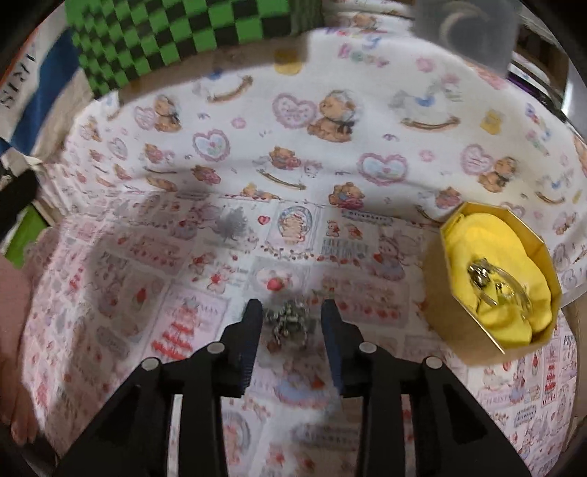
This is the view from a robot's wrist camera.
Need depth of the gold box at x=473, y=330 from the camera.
approximately 8.8 centimetres
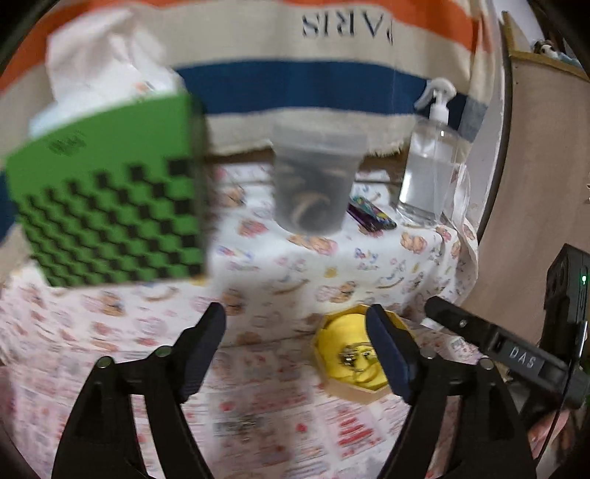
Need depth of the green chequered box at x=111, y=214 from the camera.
approximately 11.3 centimetres
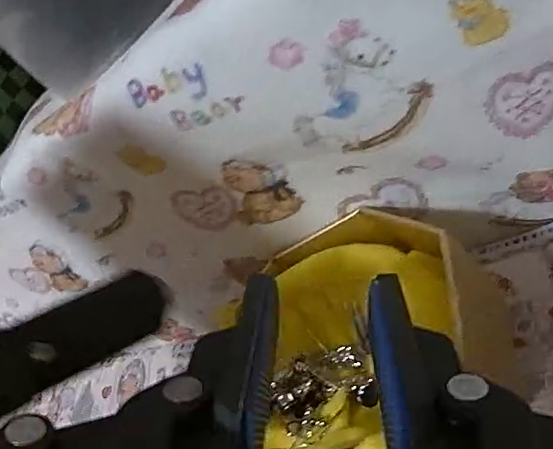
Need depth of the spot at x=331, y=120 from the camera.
approximately 16.0 centimetres
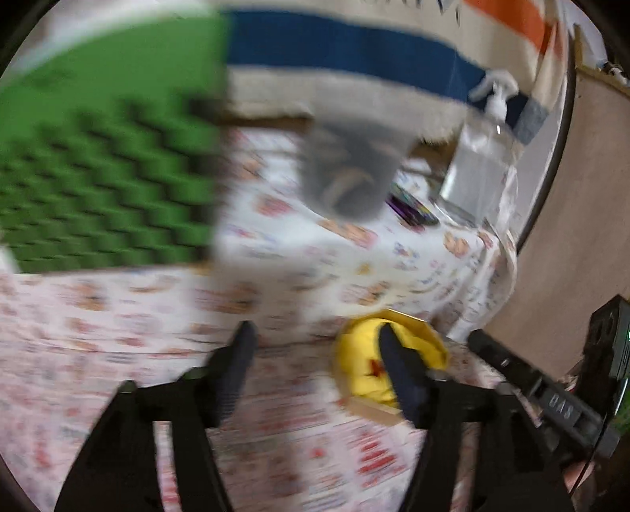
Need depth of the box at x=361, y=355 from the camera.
approximately 22.5 centimetres
